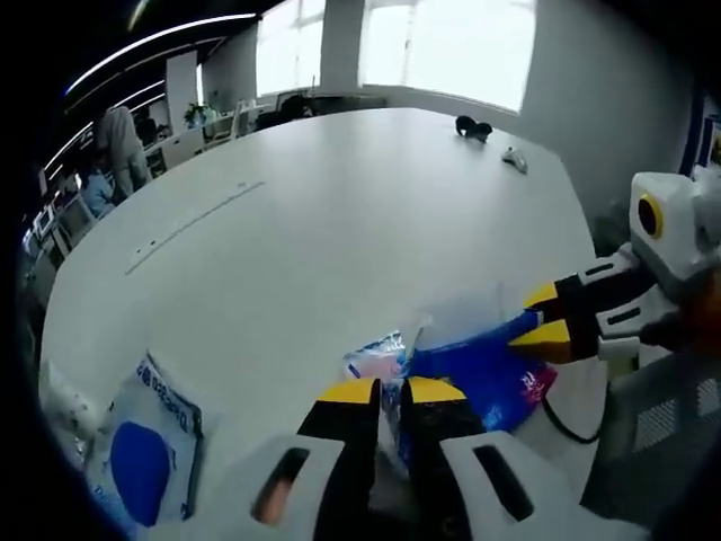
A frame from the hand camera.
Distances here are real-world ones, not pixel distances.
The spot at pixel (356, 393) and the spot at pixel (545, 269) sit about 277 mm from each other.
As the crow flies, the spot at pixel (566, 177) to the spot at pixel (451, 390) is 958 mm.
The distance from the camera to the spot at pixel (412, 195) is 347 mm.
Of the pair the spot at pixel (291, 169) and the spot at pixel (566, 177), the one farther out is the spot at pixel (566, 177).
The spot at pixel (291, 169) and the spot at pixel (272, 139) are 361 mm apart.
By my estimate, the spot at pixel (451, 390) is 87 mm from the camera.
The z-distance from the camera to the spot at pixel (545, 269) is 253 mm.
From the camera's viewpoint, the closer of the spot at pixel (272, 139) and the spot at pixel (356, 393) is the spot at pixel (356, 393).
